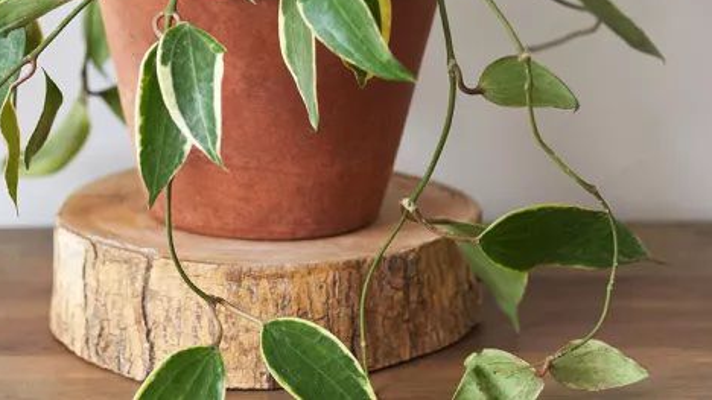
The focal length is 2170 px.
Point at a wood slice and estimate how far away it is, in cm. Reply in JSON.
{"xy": [254, 277], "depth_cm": 95.5}
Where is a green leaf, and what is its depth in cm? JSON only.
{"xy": [557, 239], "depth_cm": 91.8}
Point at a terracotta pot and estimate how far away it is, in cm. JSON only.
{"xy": [262, 84], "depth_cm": 96.5}
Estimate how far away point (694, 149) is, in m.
1.20
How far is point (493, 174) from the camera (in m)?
1.21
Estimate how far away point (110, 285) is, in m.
0.99
